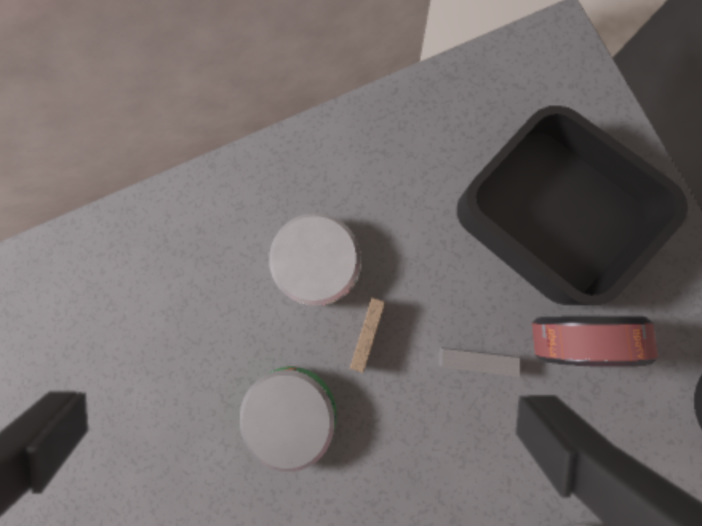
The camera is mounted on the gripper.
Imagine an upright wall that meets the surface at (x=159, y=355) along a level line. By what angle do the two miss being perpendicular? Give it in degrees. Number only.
0
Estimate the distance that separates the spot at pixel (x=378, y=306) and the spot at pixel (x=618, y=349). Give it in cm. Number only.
18.2
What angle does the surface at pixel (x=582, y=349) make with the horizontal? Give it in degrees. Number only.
30
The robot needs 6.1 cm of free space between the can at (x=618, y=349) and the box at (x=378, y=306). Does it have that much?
yes
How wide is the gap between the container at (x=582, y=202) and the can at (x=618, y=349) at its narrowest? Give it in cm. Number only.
0.9
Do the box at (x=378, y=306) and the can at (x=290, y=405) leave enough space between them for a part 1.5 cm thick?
yes
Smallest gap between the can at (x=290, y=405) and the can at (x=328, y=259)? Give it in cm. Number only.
5.9
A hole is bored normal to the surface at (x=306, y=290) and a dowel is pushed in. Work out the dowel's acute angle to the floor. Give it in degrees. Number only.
89
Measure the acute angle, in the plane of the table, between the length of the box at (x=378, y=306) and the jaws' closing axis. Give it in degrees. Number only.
72
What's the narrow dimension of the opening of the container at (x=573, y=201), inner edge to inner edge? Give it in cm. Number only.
11.1
